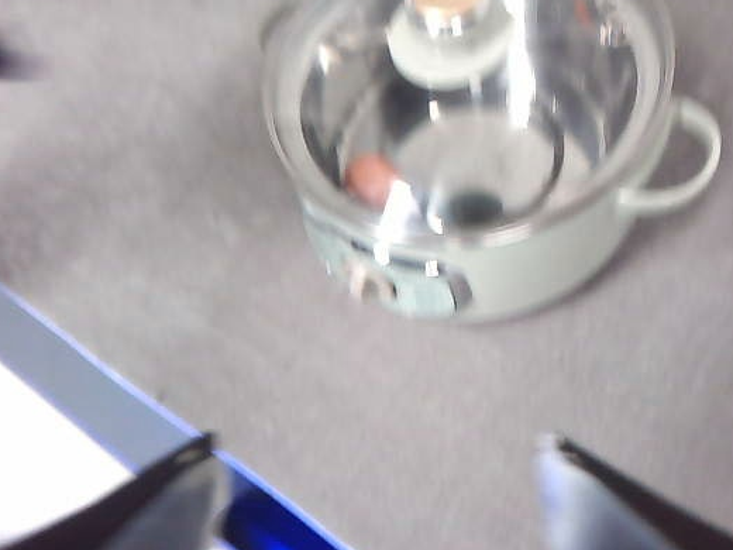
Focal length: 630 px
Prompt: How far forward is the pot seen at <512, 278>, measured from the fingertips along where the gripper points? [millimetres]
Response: 249 millimetres.

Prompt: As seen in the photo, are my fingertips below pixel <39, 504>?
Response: No.

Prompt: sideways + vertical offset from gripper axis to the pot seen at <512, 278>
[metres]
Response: 0.079 metres right; 0.039 metres down.

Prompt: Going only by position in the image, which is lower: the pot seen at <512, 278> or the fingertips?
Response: The fingertips.

